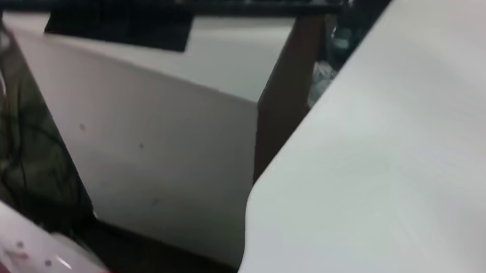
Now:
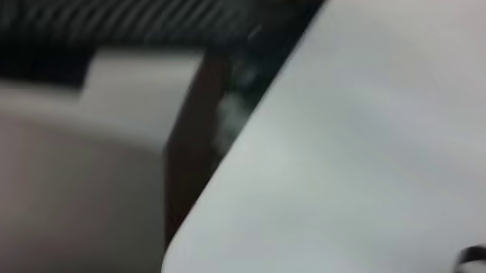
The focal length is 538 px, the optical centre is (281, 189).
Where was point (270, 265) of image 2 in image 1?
[345, 214]
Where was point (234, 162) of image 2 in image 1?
[318, 115]
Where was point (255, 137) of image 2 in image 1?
[341, 93]
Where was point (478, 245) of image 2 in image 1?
out of view
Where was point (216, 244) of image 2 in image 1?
[296, 190]
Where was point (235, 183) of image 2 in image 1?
[318, 135]
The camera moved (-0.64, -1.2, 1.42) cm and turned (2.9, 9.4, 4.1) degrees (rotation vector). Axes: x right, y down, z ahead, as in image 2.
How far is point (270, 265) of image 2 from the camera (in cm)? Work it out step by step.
Match in image 1: (345, 214)
Lens distortion: small
Corrected for the turn = (345, 214) rotated by (-2.9, -9.4, -4.1) degrees = (259, 240)
Parallax in y = 240 - 265 = -25 px
Pixels from centre = 240 - 189 = 51 px
Depth = (focal length * move down - pixels from centre * move ahead) / parallax = (538 * (-1.2) - 51 * 1.42) / (-25) = (-645.6 - 72.42) / (-25) = -718.02 / (-25) = 28.7 cm
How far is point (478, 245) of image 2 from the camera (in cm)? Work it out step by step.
Match in image 1: out of view, so can't triangulate
Estimated depth: about 31.3 cm
